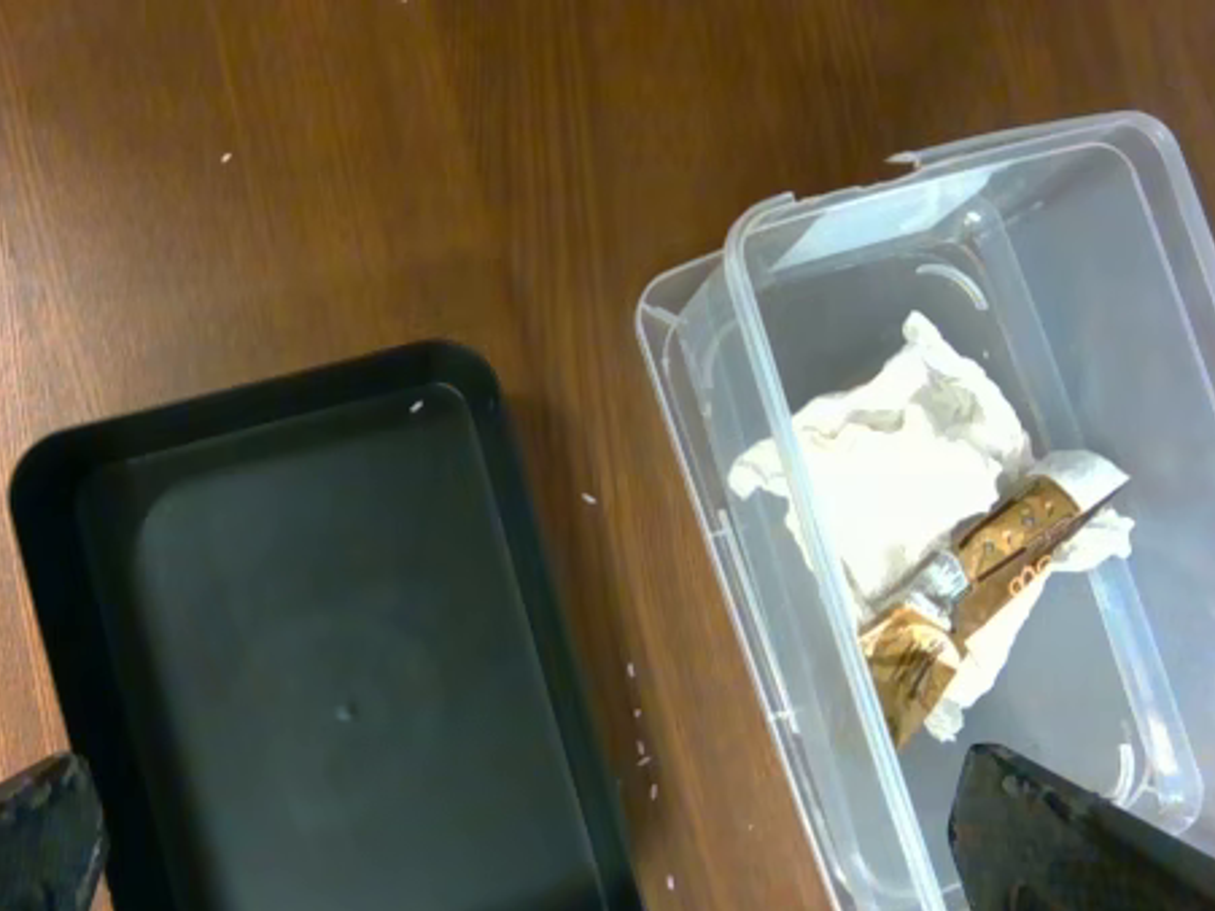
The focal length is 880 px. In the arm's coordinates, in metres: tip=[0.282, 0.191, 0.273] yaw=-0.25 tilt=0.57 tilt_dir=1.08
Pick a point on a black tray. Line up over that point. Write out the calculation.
Black tray: at (321, 691)
Where the gripper would land: (434, 629)
Gap right in the image ≈ -0.046 m
Gap up in the image ≈ -0.026 m
Image right, in the arm's axes = (cos(yaw), sin(yaw)) = (cos(-0.25), sin(-0.25)) = (0.969, -0.247)
Image up, in the arm's axes = (-sin(yaw), cos(yaw)) = (0.247, 0.969)
Move = gap right × image right + gap up × image up = -0.046 × (0.969, -0.247) + (-0.026) × (0.247, 0.969) = (-0.051, -0.014) m
Target = tip + move = (0.282, 0.191) + (-0.051, -0.014) = (0.231, 0.177) m
Length of the move = √((-0.051)² + (-0.014)²) = 0.053 m
Lined up already (within 0.02 m)? 0.053 ≥ 0.02, so no
